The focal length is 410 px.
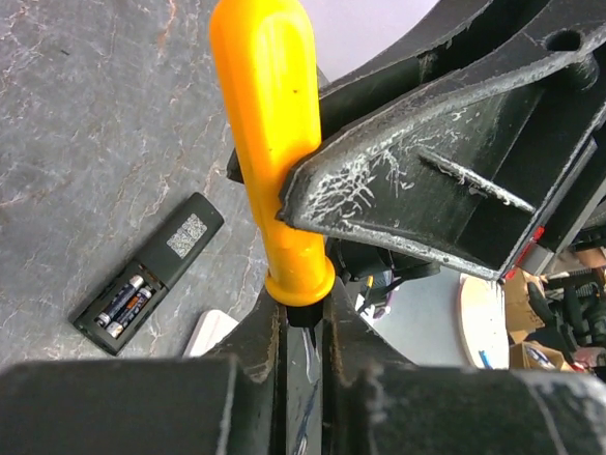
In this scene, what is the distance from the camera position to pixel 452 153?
0.333 ft

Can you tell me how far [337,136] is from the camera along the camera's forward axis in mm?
83

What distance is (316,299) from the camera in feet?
0.356

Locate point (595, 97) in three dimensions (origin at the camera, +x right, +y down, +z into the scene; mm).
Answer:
(79, -35, 107)

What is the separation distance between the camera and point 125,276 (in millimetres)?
302

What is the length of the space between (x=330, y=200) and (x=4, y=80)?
1.035 feet

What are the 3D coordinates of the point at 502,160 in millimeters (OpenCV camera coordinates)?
(59, -20, 118)

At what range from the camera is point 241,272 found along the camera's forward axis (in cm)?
39.8

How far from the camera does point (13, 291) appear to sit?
257 millimetres

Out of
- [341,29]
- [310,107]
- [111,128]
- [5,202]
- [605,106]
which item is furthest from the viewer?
[341,29]

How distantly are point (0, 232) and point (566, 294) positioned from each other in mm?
3485

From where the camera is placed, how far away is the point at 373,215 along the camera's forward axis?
0.309ft

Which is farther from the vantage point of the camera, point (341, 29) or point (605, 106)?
point (341, 29)

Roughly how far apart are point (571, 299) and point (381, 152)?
3.492 metres

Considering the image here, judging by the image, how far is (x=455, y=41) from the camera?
112 mm

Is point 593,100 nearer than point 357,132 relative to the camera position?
No

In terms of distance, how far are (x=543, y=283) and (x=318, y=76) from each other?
9.802 ft
